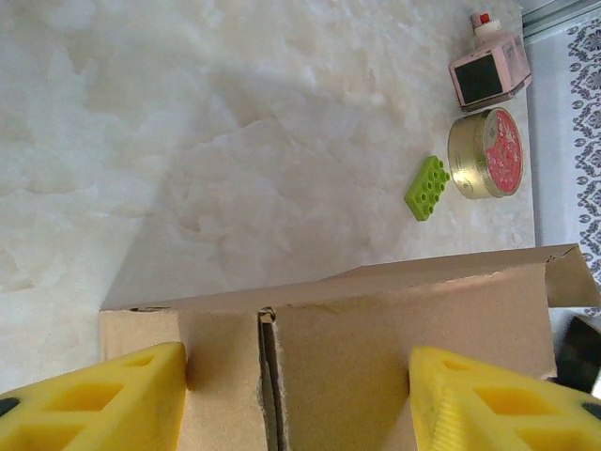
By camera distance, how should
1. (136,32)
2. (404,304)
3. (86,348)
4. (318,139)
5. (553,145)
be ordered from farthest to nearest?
(553,145), (318,139), (136,32), (86,348), (404,304)

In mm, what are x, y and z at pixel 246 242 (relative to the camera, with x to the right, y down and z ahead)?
(-31, 9, 241)

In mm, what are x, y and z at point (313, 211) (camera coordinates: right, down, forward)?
(14, -13, 278)

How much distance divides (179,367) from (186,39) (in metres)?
0.202

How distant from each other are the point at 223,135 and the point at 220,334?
0.176 m

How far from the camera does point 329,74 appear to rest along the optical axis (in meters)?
0.295

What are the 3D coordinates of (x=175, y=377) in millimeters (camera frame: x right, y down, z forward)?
(-27, 34, 84)

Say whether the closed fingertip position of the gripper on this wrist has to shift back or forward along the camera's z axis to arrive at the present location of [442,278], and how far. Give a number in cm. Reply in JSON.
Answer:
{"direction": "forward", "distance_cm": 2.0}

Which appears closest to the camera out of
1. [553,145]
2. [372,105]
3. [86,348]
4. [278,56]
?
[86,348]

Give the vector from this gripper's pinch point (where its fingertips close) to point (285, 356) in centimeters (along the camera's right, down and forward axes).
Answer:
(-0.3, -0.9, -2.1)

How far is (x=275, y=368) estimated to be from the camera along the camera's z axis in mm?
72

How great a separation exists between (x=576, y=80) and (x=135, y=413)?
74.2 cm

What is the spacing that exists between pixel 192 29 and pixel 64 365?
7.85 inches

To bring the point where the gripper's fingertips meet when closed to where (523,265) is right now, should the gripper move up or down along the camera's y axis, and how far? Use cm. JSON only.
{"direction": "up", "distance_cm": 2.0}

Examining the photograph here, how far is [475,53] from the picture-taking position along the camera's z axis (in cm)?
38.9

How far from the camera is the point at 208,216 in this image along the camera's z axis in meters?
0.225

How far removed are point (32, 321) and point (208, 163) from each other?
0.122 meters

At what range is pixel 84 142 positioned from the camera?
185 mm

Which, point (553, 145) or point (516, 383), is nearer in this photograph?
point (516, 383)

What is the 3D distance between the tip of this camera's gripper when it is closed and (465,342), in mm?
52

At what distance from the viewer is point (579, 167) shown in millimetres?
567

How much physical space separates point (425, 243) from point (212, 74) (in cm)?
25.5

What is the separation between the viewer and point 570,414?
0.060 meters

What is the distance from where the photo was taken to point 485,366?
7.7cm

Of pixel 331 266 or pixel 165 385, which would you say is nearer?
pixel 165 385

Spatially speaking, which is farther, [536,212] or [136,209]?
[536,212]

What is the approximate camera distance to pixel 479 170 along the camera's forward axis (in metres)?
0.382
